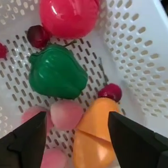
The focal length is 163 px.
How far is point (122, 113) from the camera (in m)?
0.185
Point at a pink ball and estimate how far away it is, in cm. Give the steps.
Pixel: (66, 115)
Edge pixels: (50, 115), (82, 115)
Apparent size = 82 - 50 = 32 px
Physical size ≈ 3.1 cm
Distance = focal length * physical size / apparent size = 163 * 3.1 / 32 = 15.8 cm
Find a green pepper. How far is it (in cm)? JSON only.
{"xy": [57, 72], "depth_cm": 13.7}
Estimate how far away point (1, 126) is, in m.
0.148
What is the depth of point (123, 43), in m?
0.151
